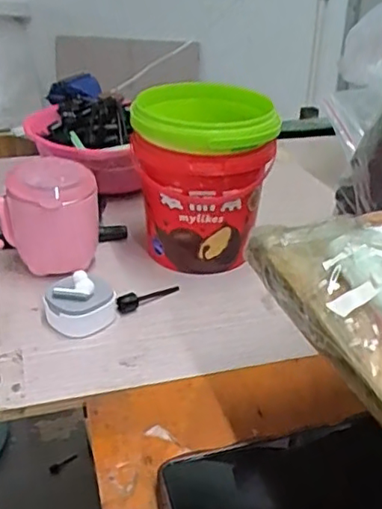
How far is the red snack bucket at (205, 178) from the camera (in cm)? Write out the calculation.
Endpoints: (202, 81), (202, 274)
Real size ≈ 19.3 cm
Size in the image = 274 - 81 = 193 px
Focal length ≈ 590 px
Depth = focal length × real size / size in the image = 590 × 19.3 / 193 = 59.0 cm
